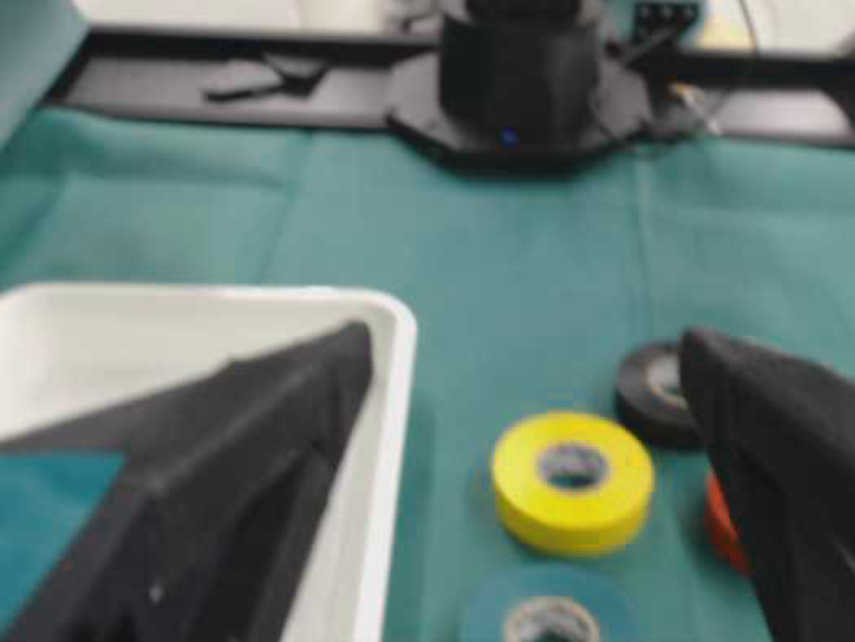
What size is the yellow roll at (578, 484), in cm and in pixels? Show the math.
Real size: about 7.3 cm
Edges: (494, 484), (653, 484)
Size in pixels = 653 - 494 = 159 px
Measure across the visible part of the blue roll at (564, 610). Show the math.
Real size: about 6.6 cm
Edges: (466, 610), (631, 610)
Size in pixels = 631 - 466 = 165 px
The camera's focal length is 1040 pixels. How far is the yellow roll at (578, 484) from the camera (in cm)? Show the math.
Distance from the camera = focal length * real size / size in pixels = 1040 * 7.3 / 159 = 47.7 cm
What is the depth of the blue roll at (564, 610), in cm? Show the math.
Distance from the camera = focal length * real size / size in pixels = 1040 * 6.6 / 165 = 41.6 cm
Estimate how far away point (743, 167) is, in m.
0.773
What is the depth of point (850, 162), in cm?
78.0
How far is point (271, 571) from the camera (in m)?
0.130
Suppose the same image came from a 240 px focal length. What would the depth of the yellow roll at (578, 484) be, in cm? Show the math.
Distance from the camera = focal length * real size / size in pixels = 240 * 7.3 / 159 = 11.0 cm
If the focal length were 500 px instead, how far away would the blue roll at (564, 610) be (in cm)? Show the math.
Distance from the camera = focal length * real size / size in pixels = 500 * 6.6 / 165 = 20.0 cm
